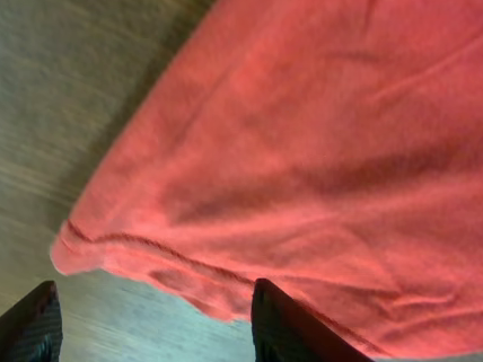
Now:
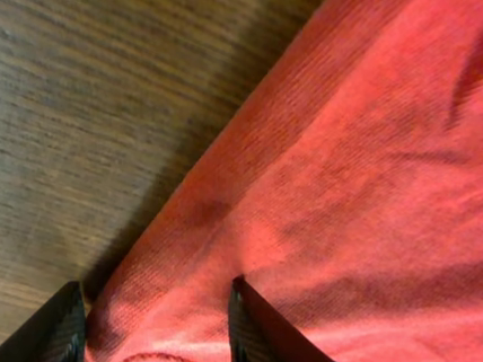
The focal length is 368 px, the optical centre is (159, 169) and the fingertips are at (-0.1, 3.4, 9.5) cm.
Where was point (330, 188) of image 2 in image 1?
[280, 83]
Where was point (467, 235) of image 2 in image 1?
[382, 130]
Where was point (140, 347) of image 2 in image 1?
[124, 227]
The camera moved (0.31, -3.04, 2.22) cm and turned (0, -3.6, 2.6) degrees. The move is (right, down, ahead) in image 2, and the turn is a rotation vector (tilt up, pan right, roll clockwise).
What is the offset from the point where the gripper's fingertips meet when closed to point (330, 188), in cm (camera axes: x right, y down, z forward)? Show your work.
Same point in image 1: (280, 83)
Lens distortion: small
Corrected for the turn = (280, 83) rotated by (0, 3.6, -2.6) degrees = (302, 75)
Disparity in y = 75 - 188 = -113 px
Pixels from centre = 75 - 169 = -94 px
Depth = (focal length * move down - pixels from centre * move ahead) / disparity = (368 * (-3.04) - (-94) * 2.22) / (-113) = (-1118.72 - (-208.68)) / (-113) = -910.04 / (-113) = 8.1 cm
Right of the camera = (x - centre x) * depth / focal length = (330 - 159) * 8.1 / 368 = 3.8 cm
Down from the camera = (y - centre y) * depth / focal length = (188 - 169) * 8.1 / 368 = 0.4 cm
From the fingertips = (right, down, depth) - fingertips = (3.8, 0.4, 8.1) - (-0.1, 3.4, 9.5) = (3.9, -3.0, -1.4) cm
Between the fingers? no
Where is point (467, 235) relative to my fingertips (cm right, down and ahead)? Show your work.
Same point in image 1: (382, 130)
Lens distortion: small
Corrected for the turn = (382, 130) rotated by (0, 3.6, -2.6) degrees = (413, 117)
Disparity in y = 117 - 235 = -118 px
Pixels from centre = 117 - 169 = -52 px
Depth = (focal length * move down - pixels from centre * move ahead) / disparity = (368 * (-3.04) - (-52) * 2.22) / (-118) = (-1118.72 - (-115.44)) / (-118) = -1003.28 / (-118) = 8.5 cm
Right of the camera = (x - centre x) * depth / focal length = (467 - 159) * 8.5 / 368 = 7.1 cm
Down from the camera = (y - centre y) * depth / focal length = (235 - 169) * 8.5 / 368 = 1.5 cm
From the fingertips = (right, down, depth) - fingertips = (7.1, 1.5, 8.5) - (-0.1, 3.4, 9.5) = (7.2, -1.9, -1.0) cm
Between the fingers? no
